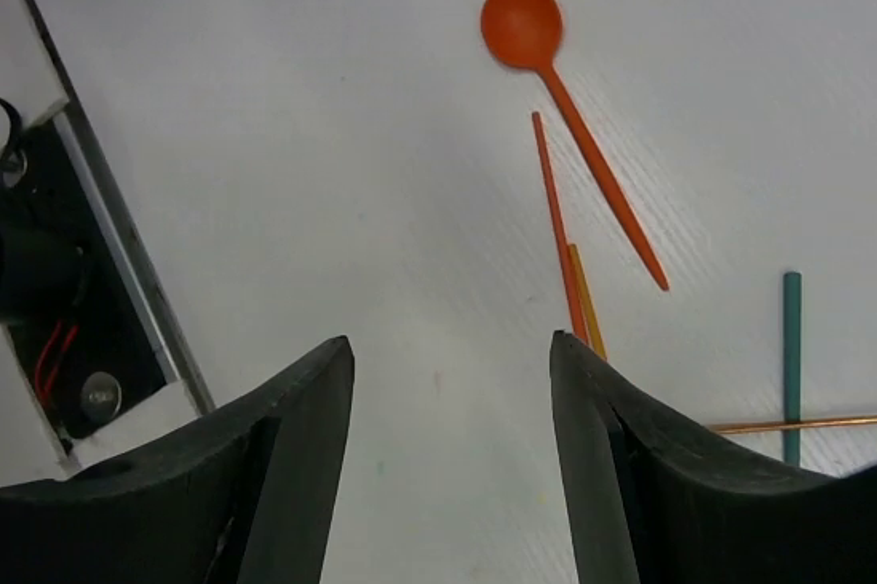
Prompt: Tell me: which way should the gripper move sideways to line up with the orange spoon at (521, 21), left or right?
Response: right

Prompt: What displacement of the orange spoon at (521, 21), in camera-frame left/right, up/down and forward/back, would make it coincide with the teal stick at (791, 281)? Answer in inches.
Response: 4.7 inches right, then 5.4 inches down, then 1.8 inches back

